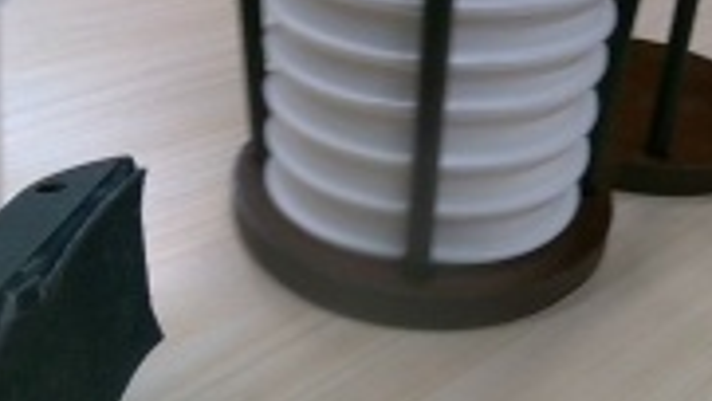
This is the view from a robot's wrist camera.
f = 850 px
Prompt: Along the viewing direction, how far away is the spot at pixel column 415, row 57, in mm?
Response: 176 mm

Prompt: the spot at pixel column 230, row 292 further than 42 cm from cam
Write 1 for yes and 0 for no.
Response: 0

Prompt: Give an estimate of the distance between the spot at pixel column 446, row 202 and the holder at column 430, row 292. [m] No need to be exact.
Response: 0.02 m

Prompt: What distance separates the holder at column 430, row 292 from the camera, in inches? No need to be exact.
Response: 8 in

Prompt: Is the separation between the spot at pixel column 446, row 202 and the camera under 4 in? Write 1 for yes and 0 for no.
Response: 0

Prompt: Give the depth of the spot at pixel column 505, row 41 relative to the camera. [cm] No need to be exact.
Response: 18 cm

